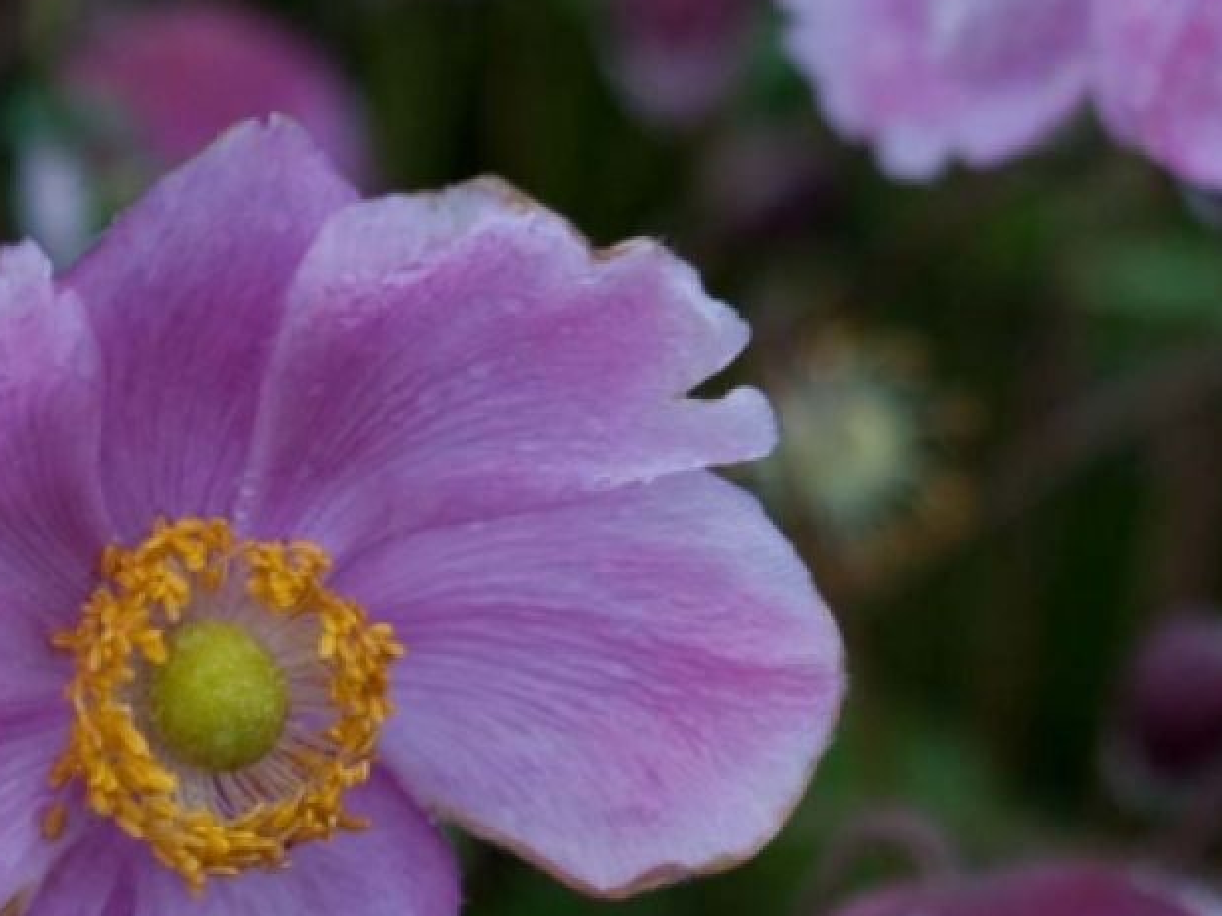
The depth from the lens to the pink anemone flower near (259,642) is 30.3 centimetres.
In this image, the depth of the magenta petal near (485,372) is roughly 28.0 centimetres.
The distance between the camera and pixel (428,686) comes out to 29.3 centimetres.
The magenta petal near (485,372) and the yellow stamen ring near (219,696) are 2.8 centimetres apart.
